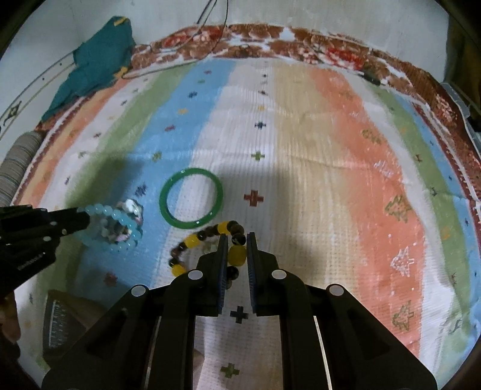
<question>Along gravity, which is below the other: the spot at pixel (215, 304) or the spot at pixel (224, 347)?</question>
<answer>The spot at pixel (224, 347) is lower.</answer>
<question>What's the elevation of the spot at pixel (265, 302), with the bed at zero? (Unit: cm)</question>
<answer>It's 8.7 centimeters up.</answer>
